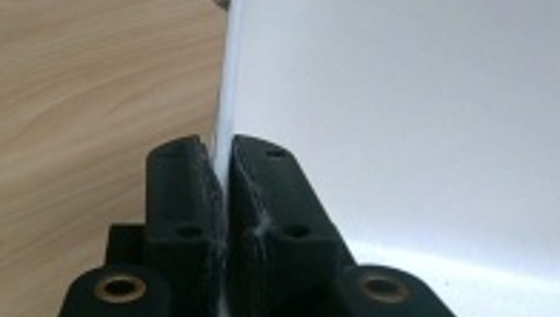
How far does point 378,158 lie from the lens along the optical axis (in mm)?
244

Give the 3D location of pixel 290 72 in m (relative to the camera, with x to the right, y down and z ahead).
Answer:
(0.002, -0.030, 0.220)

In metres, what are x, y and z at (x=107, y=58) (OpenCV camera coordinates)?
(-0.100, -0.058, 0.349)

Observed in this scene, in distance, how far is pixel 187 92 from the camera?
0.342 m

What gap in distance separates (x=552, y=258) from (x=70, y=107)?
0.752 feet

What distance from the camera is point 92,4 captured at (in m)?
0.387

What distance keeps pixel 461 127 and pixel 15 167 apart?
19.1 cm

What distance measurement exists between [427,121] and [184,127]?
0.428 feet

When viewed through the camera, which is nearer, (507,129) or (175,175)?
(175,175)

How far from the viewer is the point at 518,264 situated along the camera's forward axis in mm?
264

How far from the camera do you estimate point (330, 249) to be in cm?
7.8

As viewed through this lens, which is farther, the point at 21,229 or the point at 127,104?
the point at 127,104

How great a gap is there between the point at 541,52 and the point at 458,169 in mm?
49

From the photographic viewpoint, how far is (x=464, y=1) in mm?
222

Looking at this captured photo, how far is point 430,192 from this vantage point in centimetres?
25.1

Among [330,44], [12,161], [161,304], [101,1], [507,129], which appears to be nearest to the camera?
[161,304]

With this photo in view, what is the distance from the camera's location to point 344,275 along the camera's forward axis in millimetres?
76

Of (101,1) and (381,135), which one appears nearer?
(381,135)

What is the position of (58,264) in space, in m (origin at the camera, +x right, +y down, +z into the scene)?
(-0.091, 0.044, 0.244)

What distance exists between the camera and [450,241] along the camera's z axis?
0.848 feet

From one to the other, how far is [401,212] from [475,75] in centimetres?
5.7

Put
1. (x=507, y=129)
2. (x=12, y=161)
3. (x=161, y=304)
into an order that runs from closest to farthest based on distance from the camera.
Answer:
(x=161, y=304) < (x=507, y=129) < (x=12, y=161)

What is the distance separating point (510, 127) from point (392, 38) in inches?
2.21
